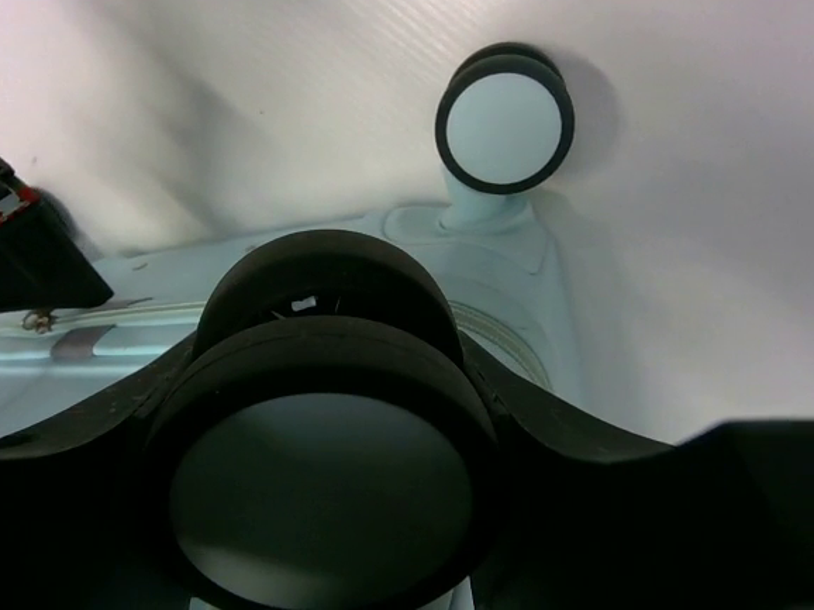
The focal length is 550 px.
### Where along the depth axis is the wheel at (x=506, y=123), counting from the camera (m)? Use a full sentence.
From the viewpoint of this photo, the wheel at (x=506, y=123) is 0.217 meters away.

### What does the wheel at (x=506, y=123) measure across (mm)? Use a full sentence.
A gripper closing on the wheel at (x=506, y=123) needs an opening of about 52 millimeters.

